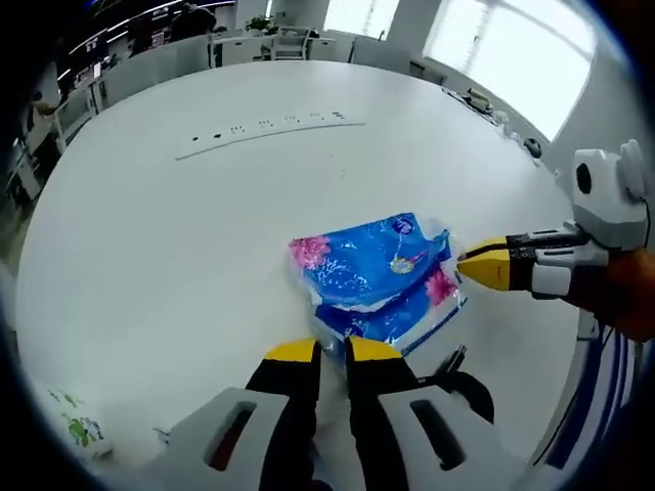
### what is distance of the point at 392,337 to the camera
(Unit: cm)
roughly 13.2 cm

### Camera distance of the point at 495,157? (Unit: cm)
roughly 44.5 cm

### Estimate the distance that separates the point at 495,157 and the point at 420,275. (Unit: cm)
roughly 55.4 cm

### Could you work out the distance between the point at 294,362 and the point at 308,110? (Unit: cm)
roughly 36.2 cm

### Depth of the point at 308,110 from the viewer? (Unit: cm)
roughly 31.6 cm

### What's the distance to the point at 477,113 from the camera position? (Unit: cm)
roughly 81.6 cm

